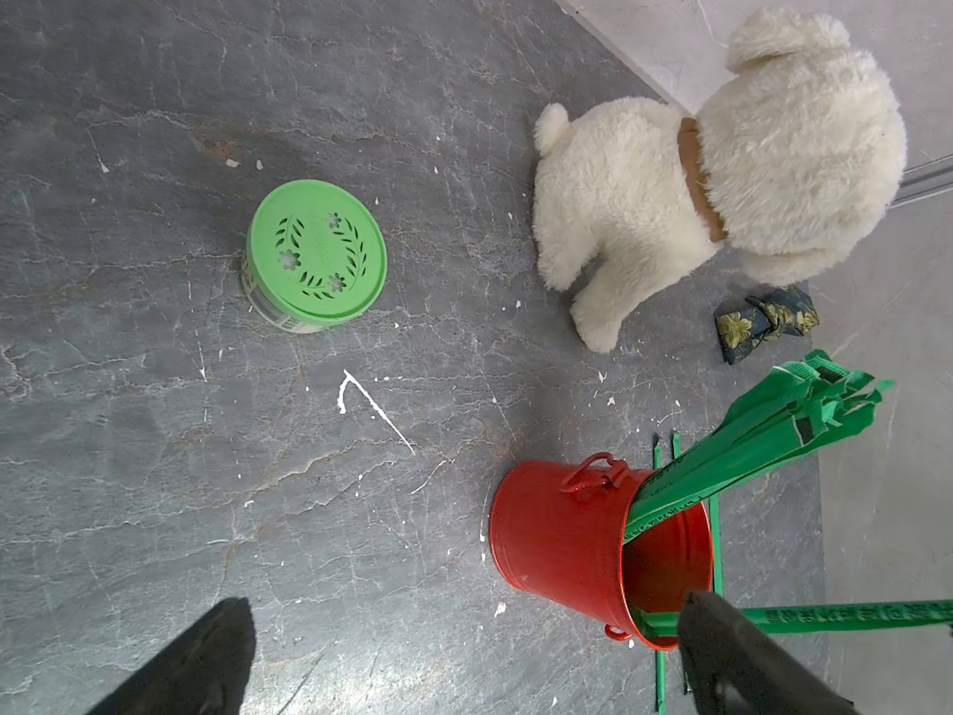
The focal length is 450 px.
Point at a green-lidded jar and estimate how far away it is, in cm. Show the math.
Location: (317, 257)
Edge pixels: (245, 247), (387, 269)
Span in the image = √((387 - 245)² + (269 - 247)²) = 144 px
True span ≈ 6.9 cm
Distance from the camera = focal length · true span / span in the image = 450 · 6.9 / 144 = 21.6 cm
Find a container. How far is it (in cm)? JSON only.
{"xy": [558, 538], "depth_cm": 26.9}
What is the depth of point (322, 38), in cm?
28.7
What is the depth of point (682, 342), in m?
0.497
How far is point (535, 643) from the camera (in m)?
0.338
